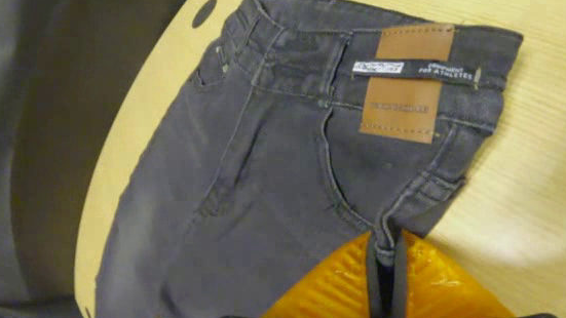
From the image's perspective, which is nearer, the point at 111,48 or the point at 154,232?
the point at 154,232

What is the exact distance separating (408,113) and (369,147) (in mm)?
28

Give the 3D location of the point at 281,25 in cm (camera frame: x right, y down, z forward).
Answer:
(-0.5, -11.5, 23.5)

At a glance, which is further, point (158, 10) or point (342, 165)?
point (158, 10)

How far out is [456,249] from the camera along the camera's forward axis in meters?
0.12

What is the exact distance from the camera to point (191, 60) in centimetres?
39.2

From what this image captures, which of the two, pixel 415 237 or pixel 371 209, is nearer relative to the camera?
pixel 415 237

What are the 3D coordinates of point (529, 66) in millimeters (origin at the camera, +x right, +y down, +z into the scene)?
(110, -45, 113)

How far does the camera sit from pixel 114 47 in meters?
0.51

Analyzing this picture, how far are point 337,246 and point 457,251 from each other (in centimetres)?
5.9

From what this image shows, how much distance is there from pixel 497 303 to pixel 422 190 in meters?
0.07

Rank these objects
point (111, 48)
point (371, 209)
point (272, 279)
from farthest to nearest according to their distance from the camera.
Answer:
1. point (111, 48)
2. point (272, 279)
3. point (371, 209)

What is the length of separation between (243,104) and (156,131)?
0.19 metres

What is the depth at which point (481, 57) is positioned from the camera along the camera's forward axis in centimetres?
12.0

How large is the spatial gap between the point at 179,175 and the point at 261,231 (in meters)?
0.14

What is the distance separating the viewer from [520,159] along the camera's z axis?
111mm

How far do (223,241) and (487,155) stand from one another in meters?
0.18

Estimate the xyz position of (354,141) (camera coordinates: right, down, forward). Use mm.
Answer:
(37, -10, 167)

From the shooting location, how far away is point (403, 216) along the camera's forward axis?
0.14m

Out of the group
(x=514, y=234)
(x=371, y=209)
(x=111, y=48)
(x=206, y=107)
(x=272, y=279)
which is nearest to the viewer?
(x=514, y=234)

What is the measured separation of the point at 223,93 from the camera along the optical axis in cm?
27.4

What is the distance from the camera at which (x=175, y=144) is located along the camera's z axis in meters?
0.33

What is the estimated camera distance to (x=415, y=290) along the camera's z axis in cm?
9.5
